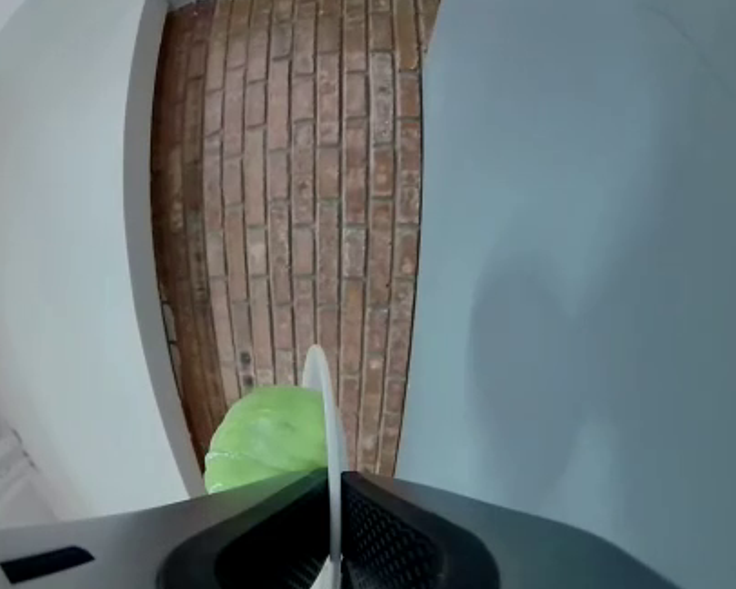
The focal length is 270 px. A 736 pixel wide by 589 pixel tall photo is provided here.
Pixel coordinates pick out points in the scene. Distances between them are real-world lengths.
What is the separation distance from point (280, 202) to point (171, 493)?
970 millimetres

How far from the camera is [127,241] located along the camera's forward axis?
486 millimetres

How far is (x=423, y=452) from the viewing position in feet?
1.428

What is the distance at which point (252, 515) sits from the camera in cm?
5.7

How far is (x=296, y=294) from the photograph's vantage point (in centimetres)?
63.0

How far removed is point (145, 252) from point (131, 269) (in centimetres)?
6.3

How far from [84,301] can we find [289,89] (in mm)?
740

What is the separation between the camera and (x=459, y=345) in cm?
31.7

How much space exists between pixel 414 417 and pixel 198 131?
85.1 cm

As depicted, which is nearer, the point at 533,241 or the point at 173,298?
the point at 533,241

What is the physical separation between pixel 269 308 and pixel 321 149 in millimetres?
388

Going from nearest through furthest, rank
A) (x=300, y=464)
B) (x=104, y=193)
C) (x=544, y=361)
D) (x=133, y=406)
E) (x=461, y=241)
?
(x=300, y=464), (x=544, y=361), (x=461, y=241), (x=104, y=193), (x=133, y=406)

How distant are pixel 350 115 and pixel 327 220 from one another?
24.0 cm

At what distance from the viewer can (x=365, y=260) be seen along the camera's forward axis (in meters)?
0.612

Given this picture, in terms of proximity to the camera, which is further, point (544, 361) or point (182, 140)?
point (182, 140)

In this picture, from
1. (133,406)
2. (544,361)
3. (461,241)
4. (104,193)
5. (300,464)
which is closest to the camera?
(300,464)

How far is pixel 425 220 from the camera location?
55.7 cm

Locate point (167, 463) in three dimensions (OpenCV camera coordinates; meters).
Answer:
(-0.594, 0.490, 0.588)

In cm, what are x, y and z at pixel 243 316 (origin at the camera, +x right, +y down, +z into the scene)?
(-31.2, 5.0, 64.3)

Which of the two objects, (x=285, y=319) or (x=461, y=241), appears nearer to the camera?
(x=461, y=241)

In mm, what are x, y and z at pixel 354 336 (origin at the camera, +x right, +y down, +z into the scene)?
(-32, 99, 642)

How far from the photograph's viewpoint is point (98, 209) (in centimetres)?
46.5

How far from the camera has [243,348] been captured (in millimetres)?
658
